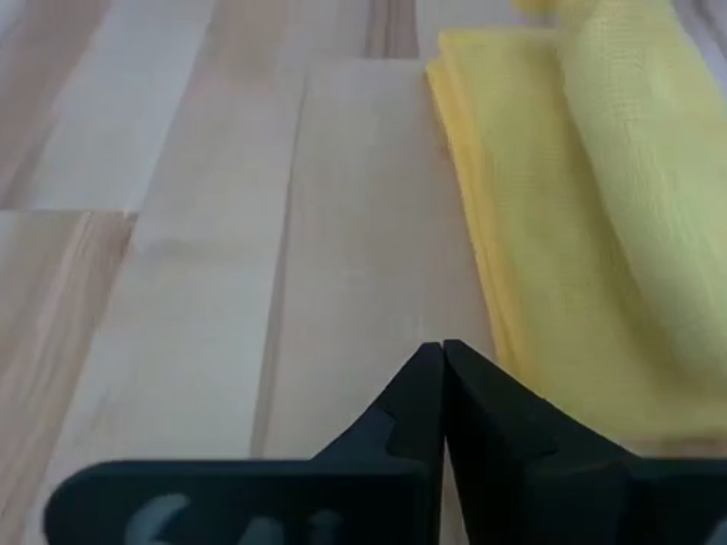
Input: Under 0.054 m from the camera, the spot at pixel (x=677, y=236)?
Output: No.
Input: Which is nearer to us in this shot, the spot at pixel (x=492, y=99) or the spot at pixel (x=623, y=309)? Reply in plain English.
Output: The nearer to the camera, of the spot at pixel (x=492, y=99) and the spot at pixel (x=623, y=309), is the spot at pixel (x=623, y=309).
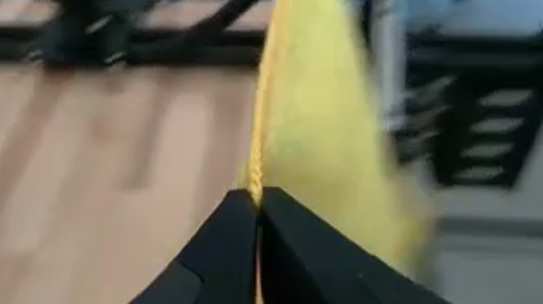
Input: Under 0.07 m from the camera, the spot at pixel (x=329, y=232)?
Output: No.
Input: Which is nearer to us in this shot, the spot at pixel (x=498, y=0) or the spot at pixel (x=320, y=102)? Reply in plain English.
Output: The nearer to the camera, of the spot at pixel (x=498, y=0) and the spot at pixel (x=320, y=102), is the spot at pixel (x=320, y=102).
